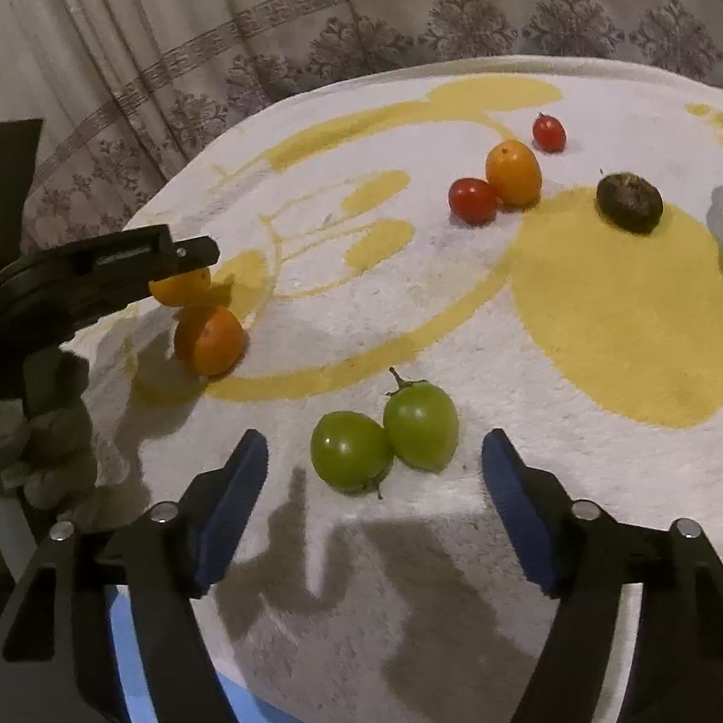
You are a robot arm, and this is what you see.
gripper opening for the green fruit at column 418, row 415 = 1.0 in
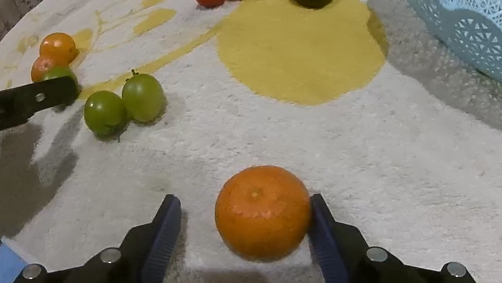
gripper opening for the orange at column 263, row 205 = 1.5 in
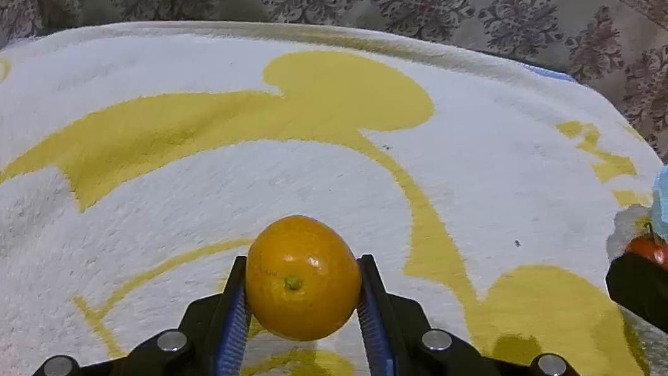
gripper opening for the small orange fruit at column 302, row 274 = 1.2 in
